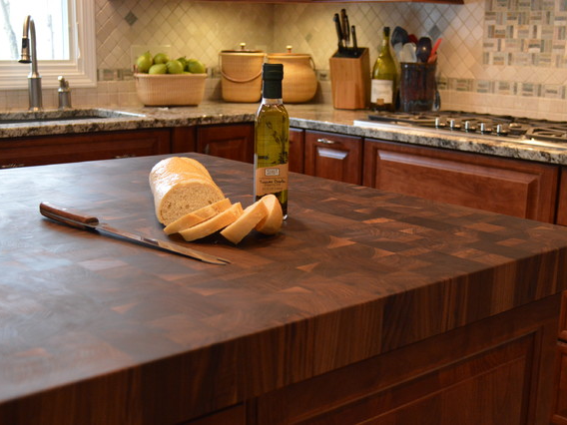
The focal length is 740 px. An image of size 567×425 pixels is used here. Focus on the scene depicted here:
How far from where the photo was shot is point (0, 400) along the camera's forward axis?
63 cm

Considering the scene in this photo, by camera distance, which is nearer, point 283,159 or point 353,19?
point 283,159

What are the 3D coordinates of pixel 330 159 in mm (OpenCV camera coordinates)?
(205, -231, 3217)

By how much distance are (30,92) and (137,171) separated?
1907 millimetres

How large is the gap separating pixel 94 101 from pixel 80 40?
308 mm

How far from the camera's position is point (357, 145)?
3.08m

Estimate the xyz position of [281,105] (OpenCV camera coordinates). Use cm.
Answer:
(0, -19, 131)

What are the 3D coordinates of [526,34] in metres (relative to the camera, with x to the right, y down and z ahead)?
(1.05, -0.77, 3.22)

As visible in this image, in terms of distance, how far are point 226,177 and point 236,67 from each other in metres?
2.41

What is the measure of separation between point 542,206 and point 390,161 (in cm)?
69

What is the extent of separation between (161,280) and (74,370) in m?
0.29

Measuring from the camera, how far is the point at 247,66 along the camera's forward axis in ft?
13.2

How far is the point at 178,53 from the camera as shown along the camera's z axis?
4.04m

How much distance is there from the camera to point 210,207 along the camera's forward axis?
1212 millimetres

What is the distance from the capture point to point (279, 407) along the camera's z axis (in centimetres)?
90

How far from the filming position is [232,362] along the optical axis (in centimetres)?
79

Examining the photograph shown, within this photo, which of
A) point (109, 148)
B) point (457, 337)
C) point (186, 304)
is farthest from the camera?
point (109, 148)

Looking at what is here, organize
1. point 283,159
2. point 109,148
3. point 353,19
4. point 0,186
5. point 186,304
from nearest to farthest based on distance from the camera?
point 186,304, point 283,159, point 0,186, point 109,148, point 353,19

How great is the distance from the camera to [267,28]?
4.42m

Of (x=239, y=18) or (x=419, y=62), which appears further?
(x=239, y=18)

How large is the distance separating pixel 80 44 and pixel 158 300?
305 centimetres

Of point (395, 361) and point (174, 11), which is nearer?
point (395, 361)

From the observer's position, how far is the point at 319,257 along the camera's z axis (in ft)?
3.59
